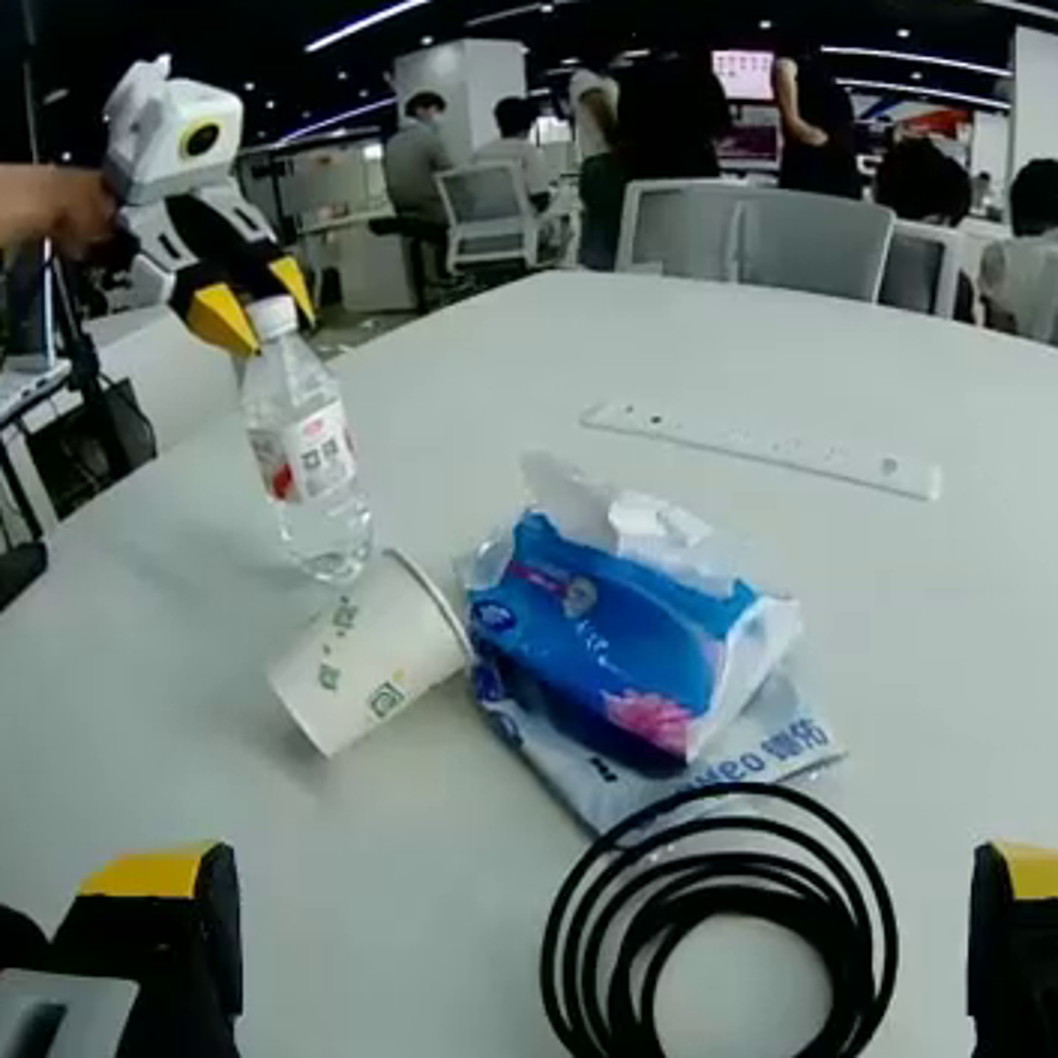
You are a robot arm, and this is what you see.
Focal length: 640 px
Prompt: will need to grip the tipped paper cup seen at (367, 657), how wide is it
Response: The estimated width of the tipped paper cup seen at (367, 657) is 5 centimeters.

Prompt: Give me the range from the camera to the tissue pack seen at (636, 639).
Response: Seen from the camera, the tissue pack seen at (636, 639) lies at a depth of 26 centimeters.

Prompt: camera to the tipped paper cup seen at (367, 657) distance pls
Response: Looking through the camera, the tipped paper cup seen at (367, 657) is about 26 centimeters away.

